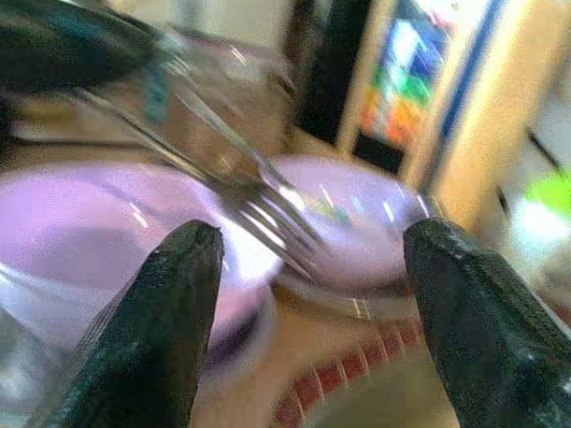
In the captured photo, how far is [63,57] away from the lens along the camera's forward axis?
0.105m

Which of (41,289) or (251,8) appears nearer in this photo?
(41,289)

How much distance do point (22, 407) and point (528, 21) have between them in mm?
377

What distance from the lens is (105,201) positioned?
0.756 feet

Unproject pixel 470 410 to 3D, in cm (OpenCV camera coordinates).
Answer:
(3.3, 3.5, 6.8)

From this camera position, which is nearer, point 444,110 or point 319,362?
point 319,362

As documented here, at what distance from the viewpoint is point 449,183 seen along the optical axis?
32.7cm

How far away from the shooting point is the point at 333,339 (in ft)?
0.784

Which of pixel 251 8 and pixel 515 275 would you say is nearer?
pixel 515 275

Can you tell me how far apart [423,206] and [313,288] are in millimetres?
129

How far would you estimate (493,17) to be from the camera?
11.06 inches

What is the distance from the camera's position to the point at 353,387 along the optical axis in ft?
0.726

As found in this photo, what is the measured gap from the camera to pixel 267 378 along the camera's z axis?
0.199 meters

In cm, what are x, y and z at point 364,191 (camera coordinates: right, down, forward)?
(7.4, -2.1, 35.1)

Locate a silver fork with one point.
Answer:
[258,199]

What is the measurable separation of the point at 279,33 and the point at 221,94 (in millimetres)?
91

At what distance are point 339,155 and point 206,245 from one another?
34.0cm

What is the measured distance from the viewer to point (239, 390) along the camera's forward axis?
0.188 meters
